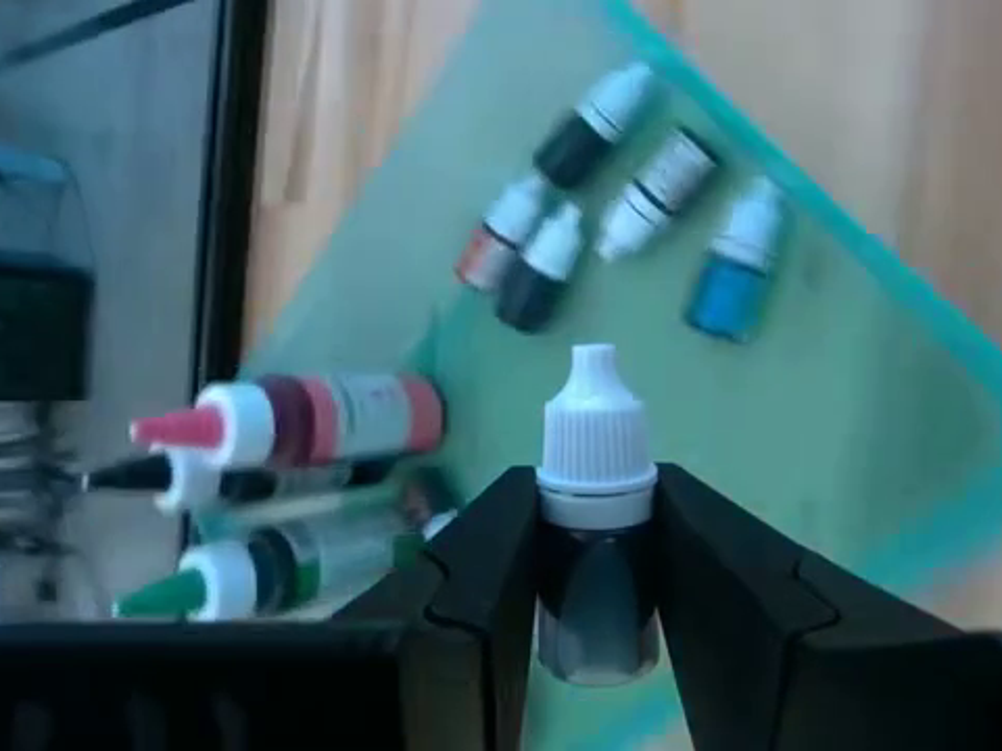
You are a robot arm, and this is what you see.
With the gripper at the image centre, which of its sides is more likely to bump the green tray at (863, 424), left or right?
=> right
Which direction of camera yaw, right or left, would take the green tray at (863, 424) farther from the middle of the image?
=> left
